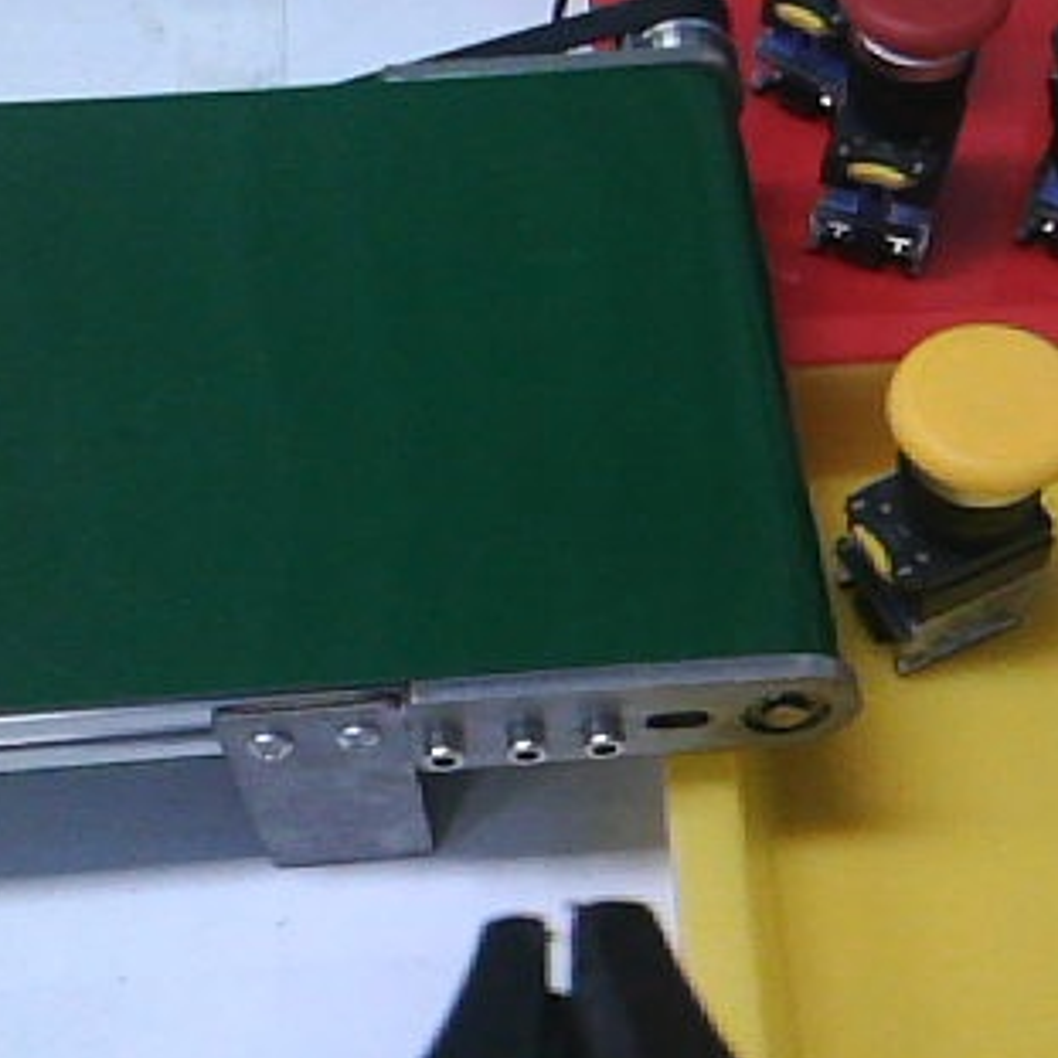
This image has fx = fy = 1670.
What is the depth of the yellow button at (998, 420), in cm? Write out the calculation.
Real span ≈ 3.6 cm
Endpoints: (921, 343), (1056, 478)
Span in the image = √((1056 - 921)² + (478 - 343)²) = 191 px
Depth = focal length · real span / span in the image = 1670 · 3.6 / 191 = 31.5 cm
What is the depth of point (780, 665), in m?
0.291
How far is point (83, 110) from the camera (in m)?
0.361
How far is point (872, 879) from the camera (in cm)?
34.3
